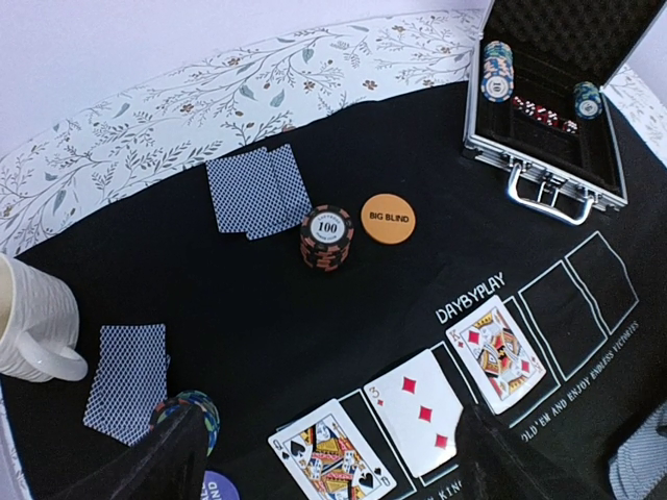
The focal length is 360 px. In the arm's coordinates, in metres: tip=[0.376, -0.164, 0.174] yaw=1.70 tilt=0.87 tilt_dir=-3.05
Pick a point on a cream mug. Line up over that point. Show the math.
Cream mug: pixel (38, 304)
Spot straight below the gripper: (321, 408)
Offset right in the picture ≈ -0.219 m
Offset up in the picture ≈ 0.052 m
Picture right, in the arm's axes = (cos(yaw), sin(yaw)) = (cos(1.70), sin(1.70)) = (-0.129, 0.992)
Picture up, in the arm's axes = (-sin(yaw), cos(yaw)) = (-0.992, -0.129)
Move = offset right * picture right + offset up * picture up = -0.219 * (-0.129, 0.992) + 0.052 * (-0.992, -0.129) = (-0.023, -0.224) m
Target = tip + move = (0.376, -0.164) + (-0.023, -0.224) = (0.353, -0.388) m
Distance to move = sqrt((-0.023)^2 + (-0.224)^2) = 0.225 m
Lined up to begin with (within 0.02 m)? 0.225 >= 0.02, so no
